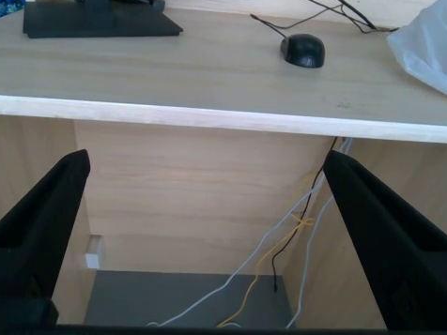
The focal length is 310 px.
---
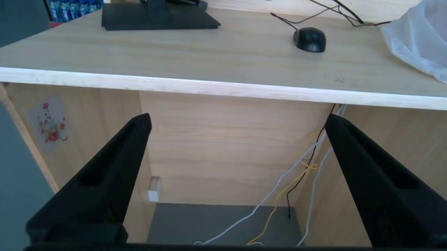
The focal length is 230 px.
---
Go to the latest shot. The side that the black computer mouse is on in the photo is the right.
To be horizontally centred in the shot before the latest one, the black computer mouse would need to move left.
